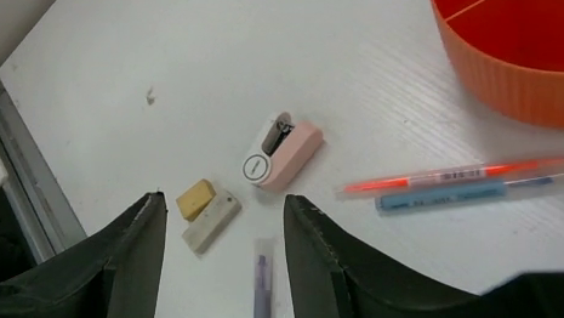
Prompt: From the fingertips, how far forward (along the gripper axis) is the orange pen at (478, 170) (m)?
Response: 0.106 m

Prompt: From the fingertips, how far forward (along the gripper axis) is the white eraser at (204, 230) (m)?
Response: 0.118 m

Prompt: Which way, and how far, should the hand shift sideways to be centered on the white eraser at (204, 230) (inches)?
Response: Left: 0.6 in

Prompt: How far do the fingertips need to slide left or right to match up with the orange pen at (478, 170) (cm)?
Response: Right: 16.6 cm

